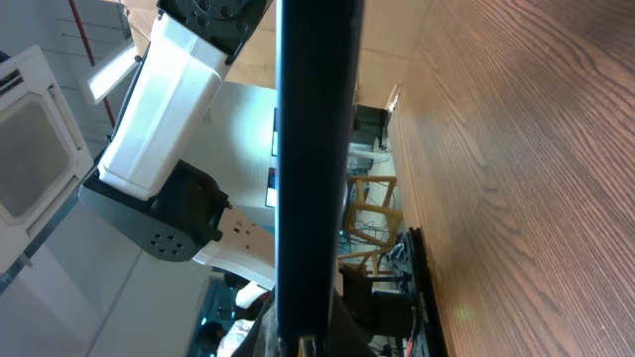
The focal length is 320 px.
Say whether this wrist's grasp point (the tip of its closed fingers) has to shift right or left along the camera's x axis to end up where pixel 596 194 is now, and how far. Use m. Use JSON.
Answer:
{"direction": "right", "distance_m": 0.219}

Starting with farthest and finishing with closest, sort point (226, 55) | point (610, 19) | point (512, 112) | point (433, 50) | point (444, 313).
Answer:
point (433, 50)
point (444, 313)
point (512, 112)
point (610, 19)
point (226, 55)

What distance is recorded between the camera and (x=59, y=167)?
2426 mm

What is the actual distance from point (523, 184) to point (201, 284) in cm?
475.3

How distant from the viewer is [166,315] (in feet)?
13.285

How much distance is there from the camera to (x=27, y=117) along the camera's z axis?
6.774 ft

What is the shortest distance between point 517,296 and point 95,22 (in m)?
4.093

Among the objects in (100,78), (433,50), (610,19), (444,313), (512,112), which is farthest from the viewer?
(100,78)

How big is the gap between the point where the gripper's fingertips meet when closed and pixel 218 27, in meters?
0.186

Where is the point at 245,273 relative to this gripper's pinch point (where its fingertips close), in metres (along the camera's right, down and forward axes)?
(-0.083, 0.082, 0.294)

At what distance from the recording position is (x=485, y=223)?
380mm

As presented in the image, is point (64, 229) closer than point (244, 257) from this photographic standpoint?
No

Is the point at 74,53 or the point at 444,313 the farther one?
the point at 74,53

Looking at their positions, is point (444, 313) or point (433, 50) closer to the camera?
point (444, 313)

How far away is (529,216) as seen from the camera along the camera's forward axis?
31.3 centimetres

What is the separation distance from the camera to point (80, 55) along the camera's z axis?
10.603 ft

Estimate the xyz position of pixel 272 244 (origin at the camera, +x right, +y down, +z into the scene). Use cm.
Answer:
(-5.2, 8.4, 39.6)

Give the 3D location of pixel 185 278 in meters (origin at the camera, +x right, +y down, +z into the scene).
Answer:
(-1.774, 1.391, 4.385)

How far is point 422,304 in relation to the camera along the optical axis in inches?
18.27

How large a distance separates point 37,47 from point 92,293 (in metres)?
2.584

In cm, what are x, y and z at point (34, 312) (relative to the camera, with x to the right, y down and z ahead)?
(-237.3, 115.4, 270.0)

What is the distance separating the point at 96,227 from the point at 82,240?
219 mm

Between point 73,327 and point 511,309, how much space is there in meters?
4.114

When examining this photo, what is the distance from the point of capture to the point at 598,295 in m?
0.234

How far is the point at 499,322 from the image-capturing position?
329 millimetres

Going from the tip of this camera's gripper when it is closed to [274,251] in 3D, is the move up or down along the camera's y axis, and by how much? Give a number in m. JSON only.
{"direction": "down", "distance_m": 0.056}

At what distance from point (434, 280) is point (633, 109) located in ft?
1.076
